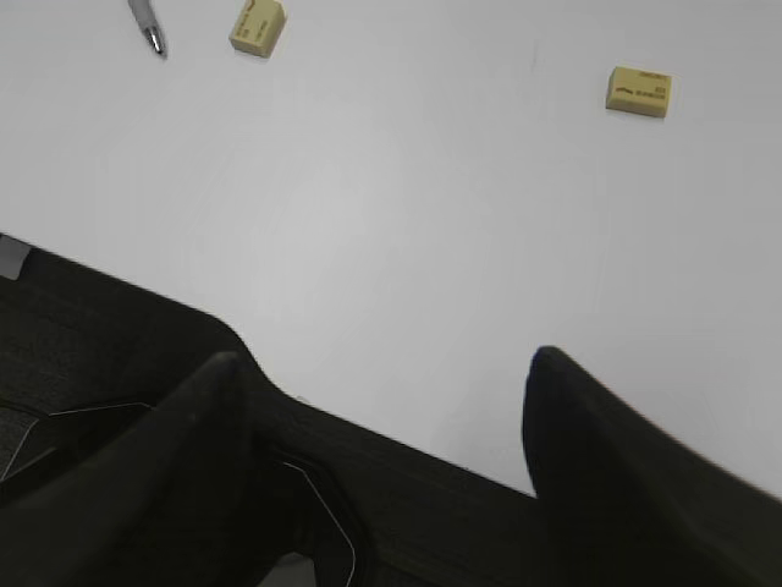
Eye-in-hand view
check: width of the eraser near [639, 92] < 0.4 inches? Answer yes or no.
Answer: No.
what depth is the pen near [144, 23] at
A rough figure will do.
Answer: About 36 centimetres.
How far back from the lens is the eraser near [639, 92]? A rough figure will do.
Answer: About 34 centimetres.
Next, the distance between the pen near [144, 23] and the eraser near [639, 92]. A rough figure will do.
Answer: About 29 centimetres.
